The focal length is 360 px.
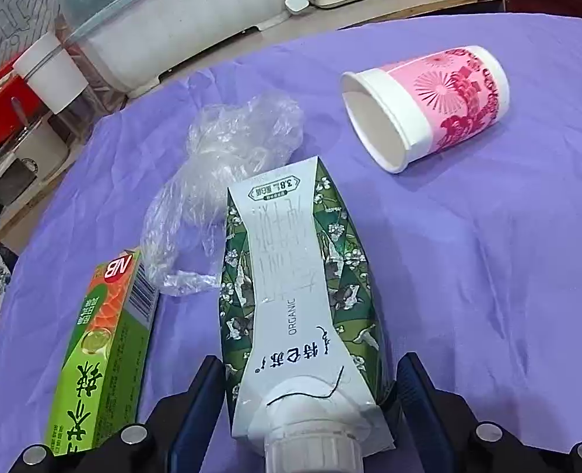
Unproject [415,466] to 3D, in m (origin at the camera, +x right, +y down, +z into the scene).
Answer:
(0.044, 0.081, 0.104)

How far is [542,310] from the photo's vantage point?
0.121 m

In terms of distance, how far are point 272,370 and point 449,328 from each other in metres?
0.075

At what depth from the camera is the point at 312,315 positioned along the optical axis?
0.373 feet

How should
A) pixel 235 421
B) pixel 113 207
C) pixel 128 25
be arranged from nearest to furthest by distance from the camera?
1. pixel 235 421
2. pixel 113 207
3. pixel 128 25

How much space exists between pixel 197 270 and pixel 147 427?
0.125m

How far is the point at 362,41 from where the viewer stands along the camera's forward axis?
0.321 m

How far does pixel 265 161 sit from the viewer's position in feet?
0.631

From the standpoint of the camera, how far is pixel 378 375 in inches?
3.86

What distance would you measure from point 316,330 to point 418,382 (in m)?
0.035

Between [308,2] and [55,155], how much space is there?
0.506 m

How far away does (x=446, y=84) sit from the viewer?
0.162 m

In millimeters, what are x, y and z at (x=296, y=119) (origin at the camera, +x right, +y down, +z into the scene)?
(3, -67, 202)

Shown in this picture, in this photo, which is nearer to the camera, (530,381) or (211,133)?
(530,381)

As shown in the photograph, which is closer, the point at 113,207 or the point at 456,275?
the point at 456,275

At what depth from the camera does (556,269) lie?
129 mm

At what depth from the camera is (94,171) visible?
0.354 meters
